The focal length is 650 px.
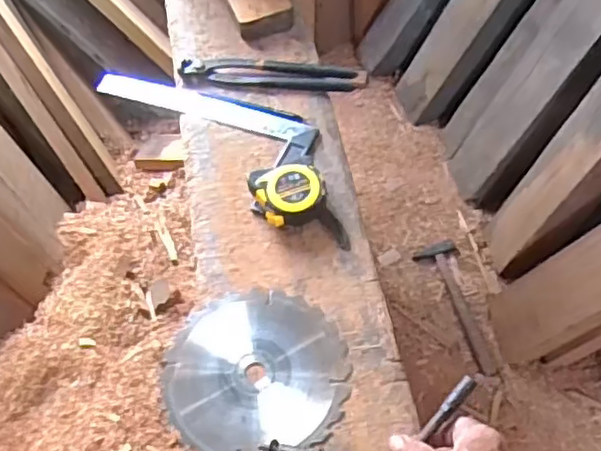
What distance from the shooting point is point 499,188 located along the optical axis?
129.1 centimetres

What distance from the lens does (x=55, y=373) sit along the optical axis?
0.912 metres

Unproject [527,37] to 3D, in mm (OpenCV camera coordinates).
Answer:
(420, -348, 1205)

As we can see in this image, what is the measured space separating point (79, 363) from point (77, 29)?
732 millimetres

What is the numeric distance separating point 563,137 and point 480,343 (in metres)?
0.404

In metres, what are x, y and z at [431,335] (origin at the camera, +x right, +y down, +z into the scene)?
(0.252, 0.212, 1.248)

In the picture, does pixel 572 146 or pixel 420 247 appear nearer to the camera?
pixel 572 146

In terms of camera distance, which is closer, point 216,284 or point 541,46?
point 216,284

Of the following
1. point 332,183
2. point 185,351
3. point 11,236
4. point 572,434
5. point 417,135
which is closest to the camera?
point 185,351

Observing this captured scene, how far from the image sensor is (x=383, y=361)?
1.955 ft

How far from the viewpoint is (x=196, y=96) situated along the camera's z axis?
0.800 m

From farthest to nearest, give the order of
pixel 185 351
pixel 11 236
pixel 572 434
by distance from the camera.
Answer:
pixel 572 434
pixel 11 236
pixel 185 351

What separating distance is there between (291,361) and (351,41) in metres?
1.109

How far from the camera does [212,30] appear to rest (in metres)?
0.856

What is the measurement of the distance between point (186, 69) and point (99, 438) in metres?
0.483

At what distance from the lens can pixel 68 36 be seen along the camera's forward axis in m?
1.317

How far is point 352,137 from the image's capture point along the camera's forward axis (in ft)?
4.902

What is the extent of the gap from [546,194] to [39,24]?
1.043 metres

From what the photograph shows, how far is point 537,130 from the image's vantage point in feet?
3.797

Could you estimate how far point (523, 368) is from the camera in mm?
1200

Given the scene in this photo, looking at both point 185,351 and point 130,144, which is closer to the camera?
point 185,351

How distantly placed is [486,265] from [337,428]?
820 millimetres

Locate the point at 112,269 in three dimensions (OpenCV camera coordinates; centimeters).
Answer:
(-30.1, 7.0, 103.2)
